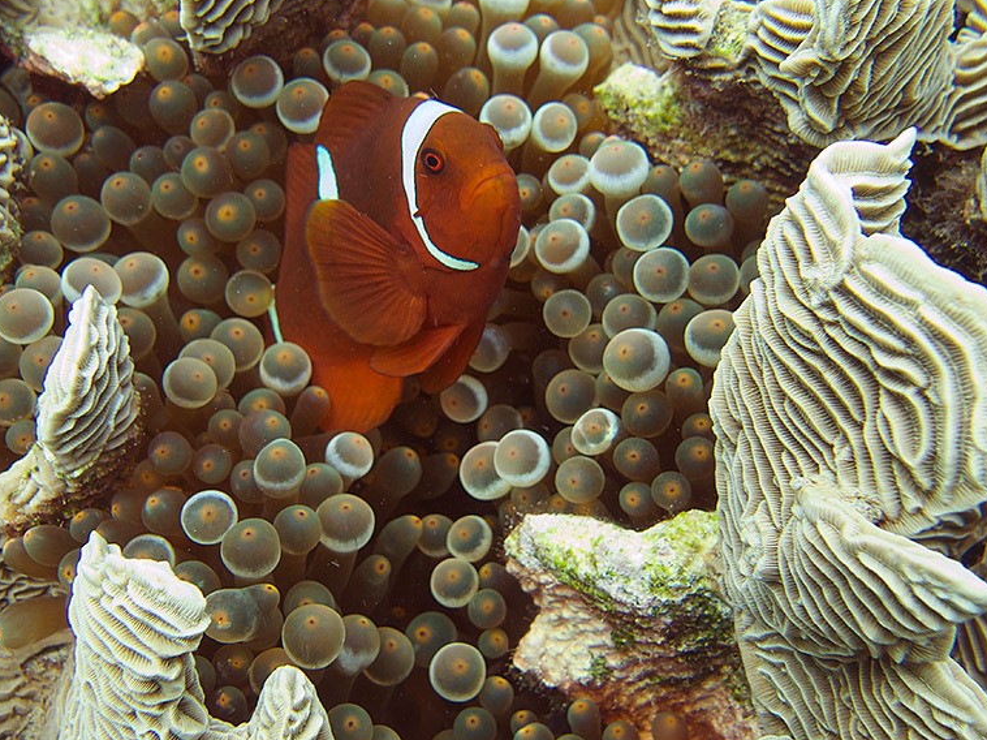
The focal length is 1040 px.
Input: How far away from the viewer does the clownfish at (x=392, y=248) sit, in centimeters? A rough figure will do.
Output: 28 centimetres
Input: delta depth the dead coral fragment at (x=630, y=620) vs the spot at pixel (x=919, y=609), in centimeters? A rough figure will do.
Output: 7 centimetres
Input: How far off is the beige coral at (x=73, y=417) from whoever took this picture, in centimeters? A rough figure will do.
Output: 24 centimetres
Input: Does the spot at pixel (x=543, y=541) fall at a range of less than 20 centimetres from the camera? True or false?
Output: False
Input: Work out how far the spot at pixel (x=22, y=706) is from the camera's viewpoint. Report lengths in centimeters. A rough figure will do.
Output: 28 centimetres
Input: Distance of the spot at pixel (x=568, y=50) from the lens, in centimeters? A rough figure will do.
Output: 31 centimetres
